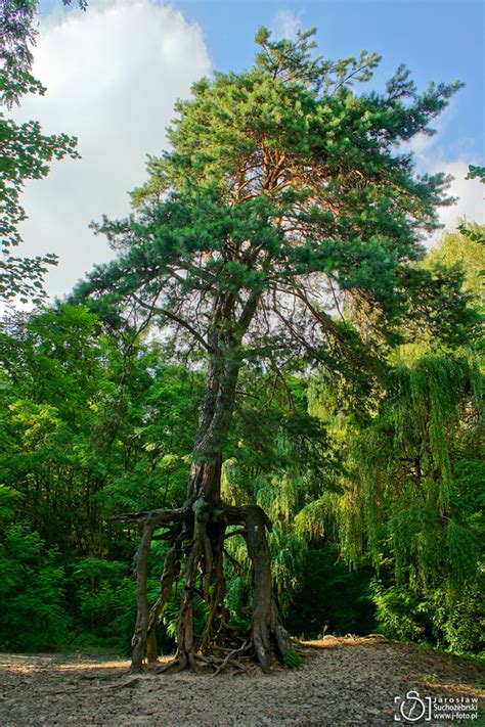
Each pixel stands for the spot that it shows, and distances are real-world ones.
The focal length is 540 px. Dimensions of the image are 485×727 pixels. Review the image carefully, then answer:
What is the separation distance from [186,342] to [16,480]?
7.51 m

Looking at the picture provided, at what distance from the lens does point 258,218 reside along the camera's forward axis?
558 cm

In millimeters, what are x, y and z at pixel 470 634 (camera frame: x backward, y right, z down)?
(-7535, 3202, 3814)

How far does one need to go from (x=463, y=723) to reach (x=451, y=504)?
3.01 meters

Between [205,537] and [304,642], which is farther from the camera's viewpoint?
[304,642]

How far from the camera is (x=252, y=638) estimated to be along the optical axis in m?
6.06

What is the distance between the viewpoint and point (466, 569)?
20.7 ft

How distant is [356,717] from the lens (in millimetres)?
4332

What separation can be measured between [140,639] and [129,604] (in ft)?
17.2

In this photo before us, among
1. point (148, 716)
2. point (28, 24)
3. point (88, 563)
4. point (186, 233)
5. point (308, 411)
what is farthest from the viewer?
point (88, 563)

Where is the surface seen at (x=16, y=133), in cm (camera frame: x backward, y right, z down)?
(-718, -303, -309)

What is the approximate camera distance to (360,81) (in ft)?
22.9

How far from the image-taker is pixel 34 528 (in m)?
12.7

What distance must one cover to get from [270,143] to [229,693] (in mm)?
5887

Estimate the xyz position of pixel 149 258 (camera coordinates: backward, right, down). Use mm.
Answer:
(-5352, -925, -1053)

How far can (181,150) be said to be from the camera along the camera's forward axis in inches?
294

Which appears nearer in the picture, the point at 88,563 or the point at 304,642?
the point at 304,642

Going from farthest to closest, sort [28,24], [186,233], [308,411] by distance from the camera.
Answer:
[308,411] → [28,24] → [186,233]

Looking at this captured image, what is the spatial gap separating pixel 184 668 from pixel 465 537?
3537 mm

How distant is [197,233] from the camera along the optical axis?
5.23m

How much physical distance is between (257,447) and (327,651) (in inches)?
121

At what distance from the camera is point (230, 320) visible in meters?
6.52

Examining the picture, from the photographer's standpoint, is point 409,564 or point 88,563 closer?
point 409,564
